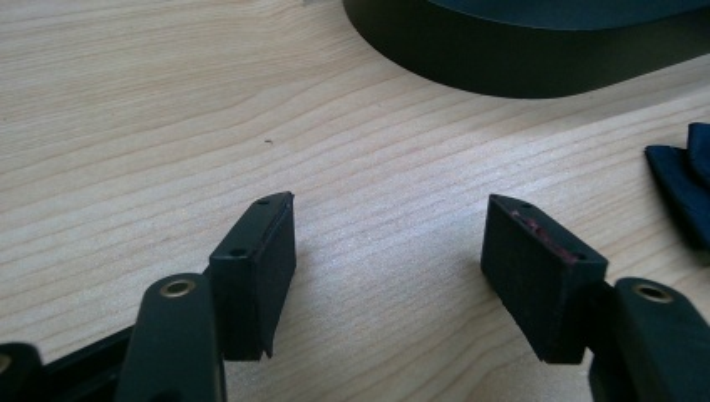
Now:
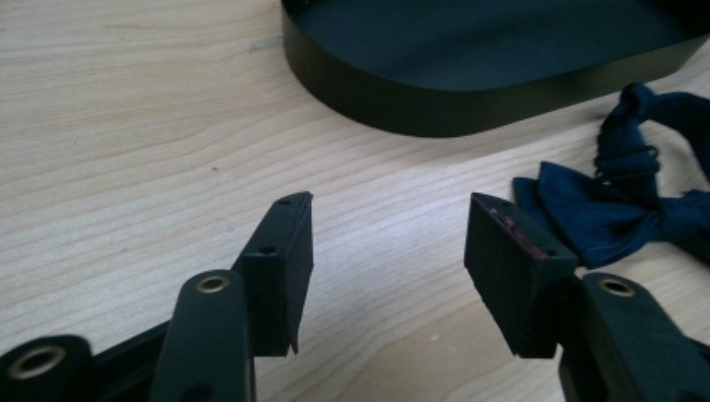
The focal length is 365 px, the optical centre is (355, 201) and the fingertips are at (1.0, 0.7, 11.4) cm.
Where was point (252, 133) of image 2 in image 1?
[310, 98]
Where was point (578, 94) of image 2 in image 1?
out of view
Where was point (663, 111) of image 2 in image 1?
out of view
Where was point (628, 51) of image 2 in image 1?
out of view
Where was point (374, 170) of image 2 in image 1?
[461, 139]
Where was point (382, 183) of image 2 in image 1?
[473, 156]
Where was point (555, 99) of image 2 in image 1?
[692, 44]
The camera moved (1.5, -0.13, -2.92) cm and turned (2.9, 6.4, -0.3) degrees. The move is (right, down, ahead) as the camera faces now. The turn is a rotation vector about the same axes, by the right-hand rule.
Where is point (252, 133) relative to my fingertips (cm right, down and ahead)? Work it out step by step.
Same point in image 1: (310, 98)
Lens distortion: small
Corrected for the turn = (310, 98) rotated by (-2.9, -6.4, 0.3) degrees = (269, 116)
Parallax in x = 269 - 252 = 17 px
Pixels from centre = 269 - 355 = -86 px
Depth = (focal length · move right - pixels from centre · move ahead) / parallax = (365 · 1.5 - (-86) · (-2.92)) / 17 = (547.5 - 251.12) / 17 = 296.38 / 17 = 17.4 cm
Right of the camera = (x - centre x) · depth / focal length = (252 - 355) · 17.4 / 365 = -4.9 cm
Down from the camera = (y - centre y) · depth / focal length = (133 - 201) · 17.4 / 365 = -3.2 cm
From the fingertips = (right, down, depth) - fingertips = (-4.9, -3.2, 17.4) - (1.0, 0.7, 11.4) = (-5.9, -3.9, 6.0) cm
Between the fingers? no
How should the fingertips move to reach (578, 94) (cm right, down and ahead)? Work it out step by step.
Same point in image 1: out of view, so can't triangulate
Depth ≈ 19.7 cm
Right of the camera ≈ 12.2 cm
Down from the camera ≈ -5.8 cm
From the fingertips = (right, down, depth) - fingertips = (12.2, -5.8, 19.7) - (1.0, 0.7, 11.4) = (11.2, -6.5, 8.3) cm
Between the fingers? no
